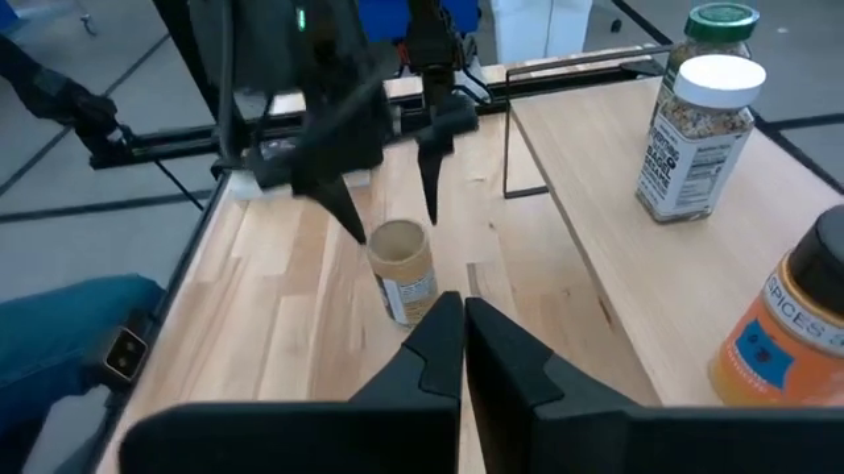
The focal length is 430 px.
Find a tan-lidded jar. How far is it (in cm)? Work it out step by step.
Location: (400, 245)
Opposite edges: (377, 281), (431, 263)
Apparent size = √((431 − 377)² + (281 − 263)²) = 57 px
Physical size ≈ 5.2 cm
Distance = focal length × physical size ÷ apparent size = 430 × 5.2 ÷ 57 = 39.2 cm
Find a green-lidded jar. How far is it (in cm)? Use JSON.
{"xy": [722, 21], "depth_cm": 29.9}
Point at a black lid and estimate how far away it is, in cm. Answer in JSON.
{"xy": [815, 261], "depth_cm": 15.8}
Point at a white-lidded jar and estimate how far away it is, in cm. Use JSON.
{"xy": [702, 129], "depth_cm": 25.9}
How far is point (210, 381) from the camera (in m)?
0.44
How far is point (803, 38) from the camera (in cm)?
226.2
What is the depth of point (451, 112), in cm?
31.9
